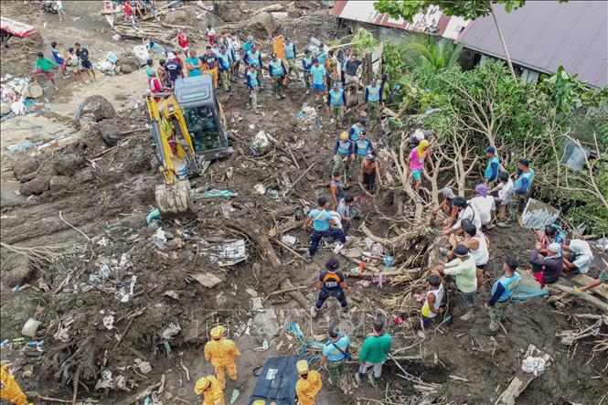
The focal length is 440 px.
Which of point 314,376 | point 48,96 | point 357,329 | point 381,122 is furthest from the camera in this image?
point 48,96

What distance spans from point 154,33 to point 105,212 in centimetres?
1317

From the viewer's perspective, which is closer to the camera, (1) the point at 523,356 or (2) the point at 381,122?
(1) the point at 523,356

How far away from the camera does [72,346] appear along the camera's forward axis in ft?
26.6

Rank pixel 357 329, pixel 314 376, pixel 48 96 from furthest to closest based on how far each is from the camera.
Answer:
pixel 48 96 → pixel 357 329 → pixel 314 376

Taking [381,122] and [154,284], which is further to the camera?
[381,122]

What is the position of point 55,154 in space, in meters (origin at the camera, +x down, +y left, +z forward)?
(-1.48, 7.72, 13.67)

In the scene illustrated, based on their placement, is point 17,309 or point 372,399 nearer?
point 372,399

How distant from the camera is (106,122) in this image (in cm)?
1449

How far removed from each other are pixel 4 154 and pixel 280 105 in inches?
363

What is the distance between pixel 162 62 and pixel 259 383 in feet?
38.6

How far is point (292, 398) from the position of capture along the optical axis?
22.2 ft

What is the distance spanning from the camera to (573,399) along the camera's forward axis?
252 inches

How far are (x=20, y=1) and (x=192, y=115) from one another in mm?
18709

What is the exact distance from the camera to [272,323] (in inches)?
344

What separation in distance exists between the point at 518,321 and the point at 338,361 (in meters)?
3.00

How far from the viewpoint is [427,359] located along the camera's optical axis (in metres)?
7.18

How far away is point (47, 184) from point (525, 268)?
1237 cm

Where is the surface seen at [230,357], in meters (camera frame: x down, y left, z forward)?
(2.59, 1.23, 7.39)

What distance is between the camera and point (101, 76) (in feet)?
60.3

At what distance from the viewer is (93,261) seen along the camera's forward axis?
9.11m

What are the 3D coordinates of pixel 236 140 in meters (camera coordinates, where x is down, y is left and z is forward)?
(-1.83, 2.00, 12.99)

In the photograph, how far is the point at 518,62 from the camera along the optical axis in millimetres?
12781
